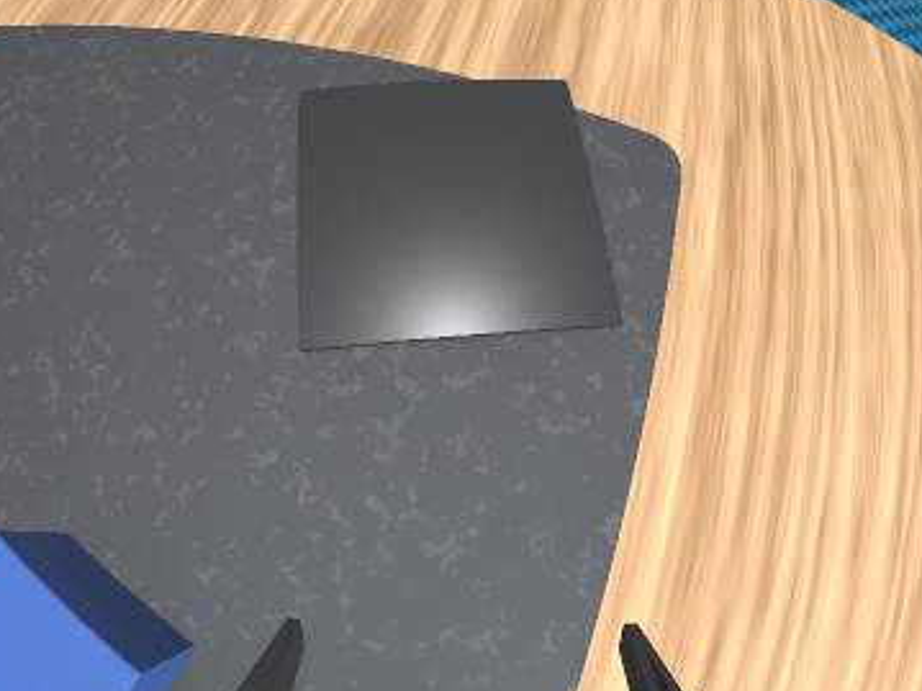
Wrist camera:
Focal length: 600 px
Are my finger tips less than 0.16 metres off from the tile @ <445, 214>? Yes or no?
Yes
Under 0.1 metres from my fingertips to point <358, 461>? Yes or no?
Yes
how much further does the gripper need to advance to be level with point <550, 139>
A rough figure will do.
0.10 metres
Please estimate how far point <129, 599> lies ahead of the gripper tips along its pointing axis. A rough figure will do.
0.01 metres
